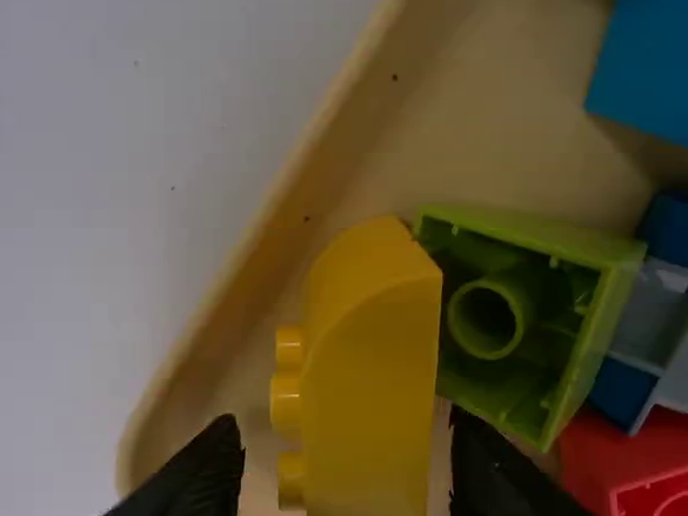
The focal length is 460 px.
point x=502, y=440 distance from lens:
7.7 cm
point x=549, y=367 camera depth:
8.1 cm
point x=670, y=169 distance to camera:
9.0 cm
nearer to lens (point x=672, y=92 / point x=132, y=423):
point x=672, y=92
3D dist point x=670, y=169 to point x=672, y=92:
3.0 cm
